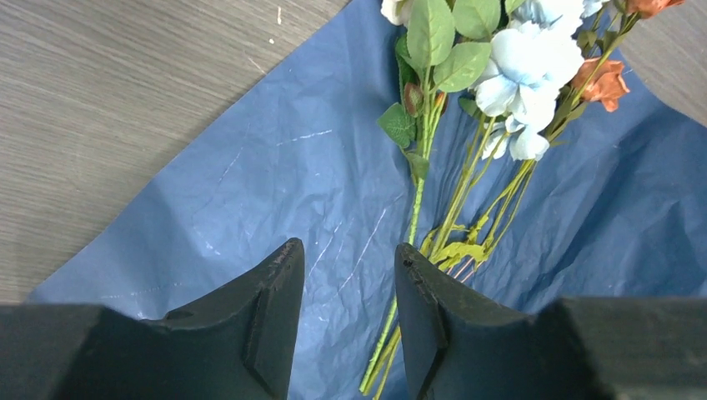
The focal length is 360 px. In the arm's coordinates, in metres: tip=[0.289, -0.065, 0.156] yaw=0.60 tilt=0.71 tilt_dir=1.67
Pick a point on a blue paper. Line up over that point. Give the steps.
Blue paper: at (290, 171)
Where the gripper would land: (280, 181)
Gap right in the image ≈ 0.007 m
Gap up in the image ≈ 0.007 m
Image right, in the arm's axes = (cos(yaw), sin(yaw)) = (cos(0.60), sin(0.60)) = (0.825, 0.565)
Image up, in the arm's axes = (-sin(yaw), cos(yaw)) = (-0.565, 0.825)
Move = gap right · image right + gap up · image up = 0.007 · (0.825, 0.565) + 0.007 · (-0.565, 0.825) = (0.002, 0.010) m
Goal = tip + move = (0.289, -0.065) + (0.002, 0.010) = (0.291, -0.055) m
Distance to move = √(0.002² + 0.010²) = 0.010 m
Already lined up (within 0.02 m)? 0.010 < 0.02, so yes
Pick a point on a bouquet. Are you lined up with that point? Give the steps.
Bouquet: at (511, 52)
Where the gripper would land: (280, 181)
Gap right in the image ≈ 0.146 m
Gap up in the image ≈ 0.091 m
Image right, in the arm's axes = (cos(yaw), sin(yaw)) = (cos(0.60), sin(0.60)) = (0.825, 0.565)
Image up, in the arm's axes = (-sin(yaw), cos(yaw)) = (-0.565, 0.825)
Move = gap right · image right + gap up · image up = 0.146 · (0.825, 0.565) + 0.091 · (-0.565, 0.825) = (0.069, 0.158) m
Goal = tip + move = (0.289, -0.065) + (0.069, 0.158) = (0.358, 0.093) m
Distance to move = √(0.069² + 0.158²) = 0.172 m
Lined up (within 0.02 m)? 0.172 ≥ 0.02, so no
